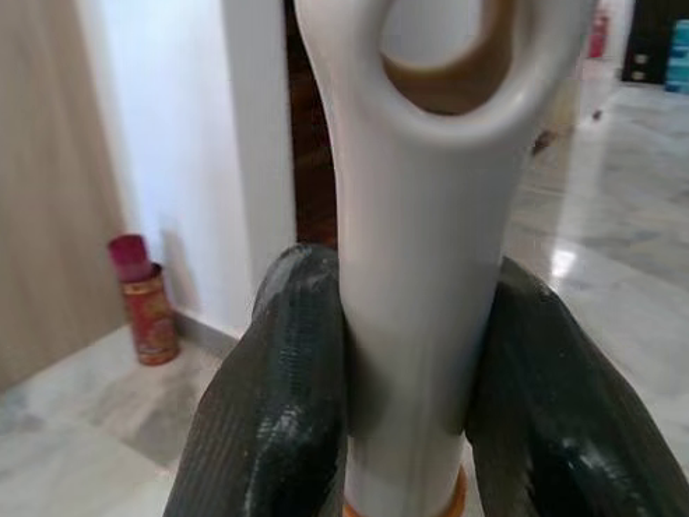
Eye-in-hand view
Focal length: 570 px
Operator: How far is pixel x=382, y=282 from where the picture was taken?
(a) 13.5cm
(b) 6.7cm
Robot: (b) 6.7cm
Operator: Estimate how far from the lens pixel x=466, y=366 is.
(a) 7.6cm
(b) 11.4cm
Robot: (a) 7.6cm
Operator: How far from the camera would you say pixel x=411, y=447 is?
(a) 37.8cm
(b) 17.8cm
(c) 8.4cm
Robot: (c) 8.4cm
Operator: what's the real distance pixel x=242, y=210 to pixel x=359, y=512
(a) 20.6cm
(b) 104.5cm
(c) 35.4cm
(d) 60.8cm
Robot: (b) 104.5cm
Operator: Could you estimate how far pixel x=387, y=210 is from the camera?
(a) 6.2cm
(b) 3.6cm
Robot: (a) 6.2cm
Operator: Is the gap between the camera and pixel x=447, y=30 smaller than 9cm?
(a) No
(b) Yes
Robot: (b) Yes
